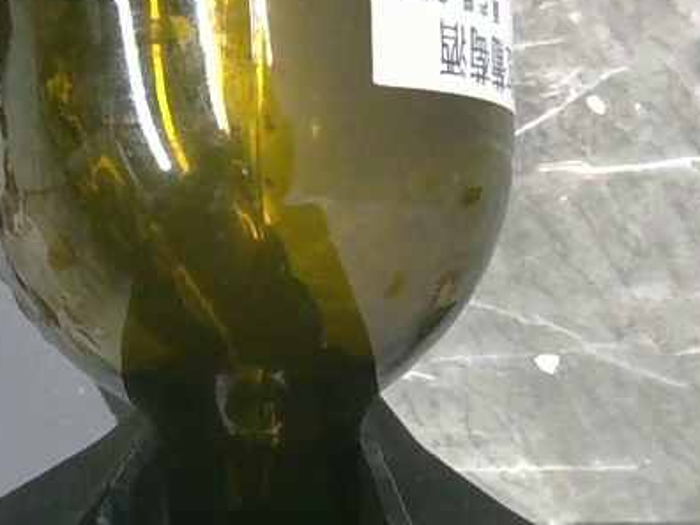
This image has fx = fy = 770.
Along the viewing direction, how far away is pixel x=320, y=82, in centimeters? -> 9.4
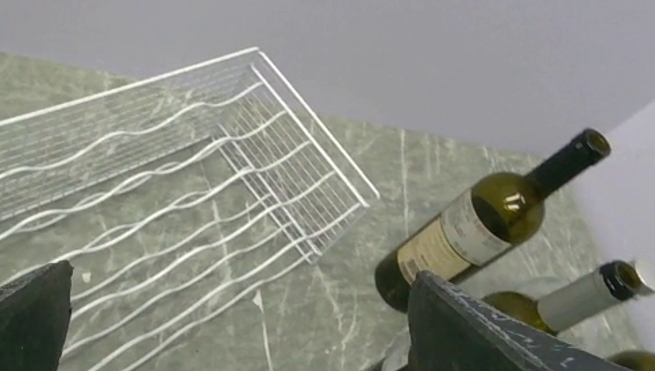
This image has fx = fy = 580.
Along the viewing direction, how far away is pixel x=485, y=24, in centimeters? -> 75.6
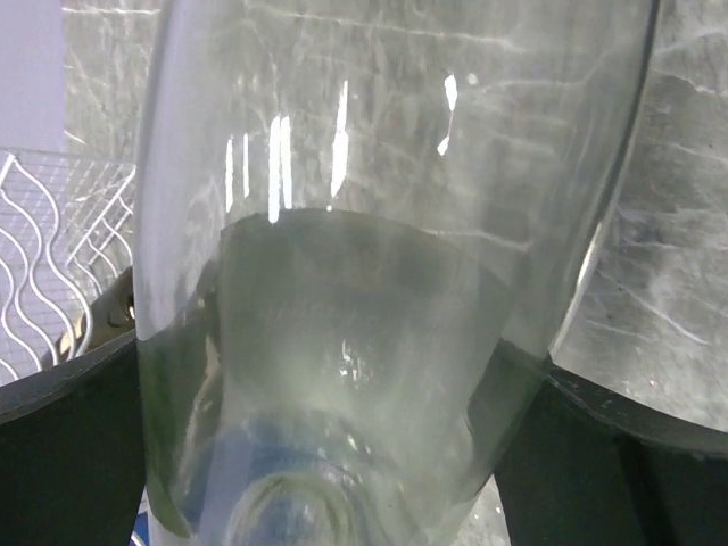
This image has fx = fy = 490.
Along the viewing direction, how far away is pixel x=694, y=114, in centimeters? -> 21.5
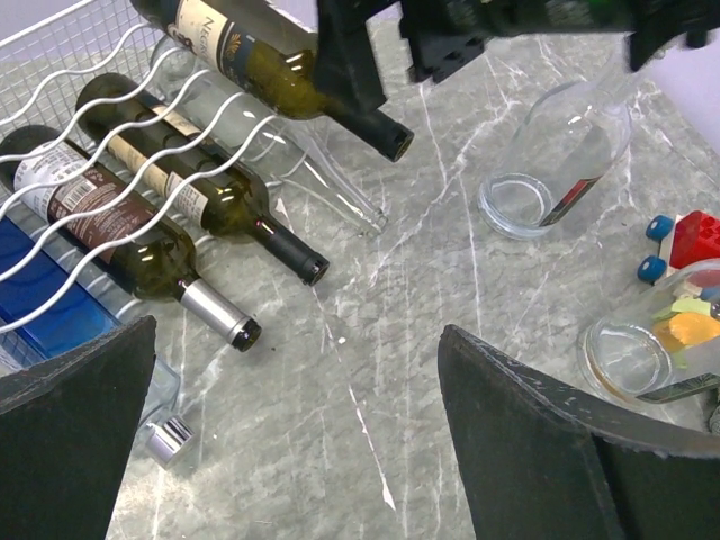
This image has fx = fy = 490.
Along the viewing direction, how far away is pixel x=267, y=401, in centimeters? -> 42.1
